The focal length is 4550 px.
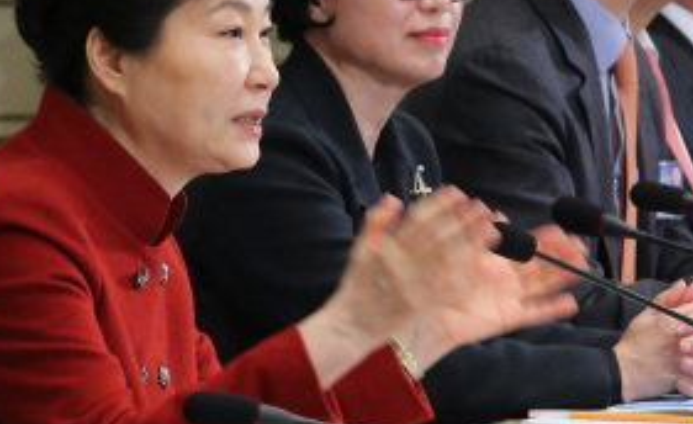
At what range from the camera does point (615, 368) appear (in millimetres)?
5837

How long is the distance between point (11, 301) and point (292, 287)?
48.3 inches

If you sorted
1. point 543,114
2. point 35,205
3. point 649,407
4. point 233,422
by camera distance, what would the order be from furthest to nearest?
point 543,114, point 649,407, point 35,205, point 233,422

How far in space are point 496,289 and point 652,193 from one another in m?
1.42

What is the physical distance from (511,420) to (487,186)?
3.95 feet

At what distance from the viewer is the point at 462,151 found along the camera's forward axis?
7.03 m

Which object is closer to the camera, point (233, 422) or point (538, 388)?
point (233, 422)

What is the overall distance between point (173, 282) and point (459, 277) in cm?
109

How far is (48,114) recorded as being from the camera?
196 inches

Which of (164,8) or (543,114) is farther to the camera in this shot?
(543,114)

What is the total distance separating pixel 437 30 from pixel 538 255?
41.6 inches

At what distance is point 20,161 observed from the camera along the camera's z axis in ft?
15.9

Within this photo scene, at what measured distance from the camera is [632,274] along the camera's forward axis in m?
7.31

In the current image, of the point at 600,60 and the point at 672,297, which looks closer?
the point at 672,297

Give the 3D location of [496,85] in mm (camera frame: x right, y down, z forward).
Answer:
(230, -195, 6982)

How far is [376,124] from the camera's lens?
6.33 meters

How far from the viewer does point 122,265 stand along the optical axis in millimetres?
4881

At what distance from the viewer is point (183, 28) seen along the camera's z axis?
4962mm

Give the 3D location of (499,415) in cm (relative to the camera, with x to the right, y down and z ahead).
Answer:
(19, 26, 578)

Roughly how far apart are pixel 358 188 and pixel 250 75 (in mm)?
1031

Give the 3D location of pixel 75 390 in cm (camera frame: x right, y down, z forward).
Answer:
(-27, 18, 448)

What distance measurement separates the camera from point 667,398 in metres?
5.91

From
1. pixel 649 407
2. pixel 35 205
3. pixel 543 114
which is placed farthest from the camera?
pixel 543 114
